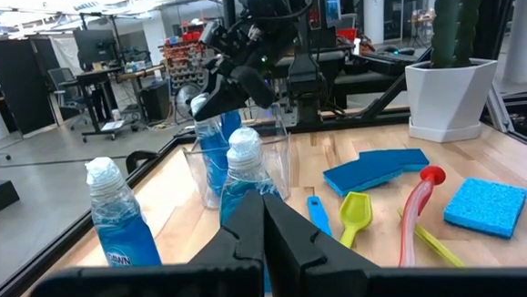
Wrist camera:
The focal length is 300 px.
Input: gripper pushed 9 in where it points... still short of the blue brush at (348, 179)?
Output: yes
Input: sideways offset the blue sponge at (485, 206) vs gripper
Answer in a sentence.
Output: Laterally, the blue sponge at (485, 206) lies away from the gripper tips by 11 in right.
Input: Where does the blue brush at (348, 179) sit, left or right, with respect to the gripper? Answer in a sentence.
Output: With the gripper as reference, the blue brush at (348, 179) sits to the right.
Input: which way in the cam pic up or down so the jaws face the blue sponge at (485, 206)
Answer in a sentence.
Output: For the jaws to point directly at the blue sponge at (485, 206), the camera frame direction is down.
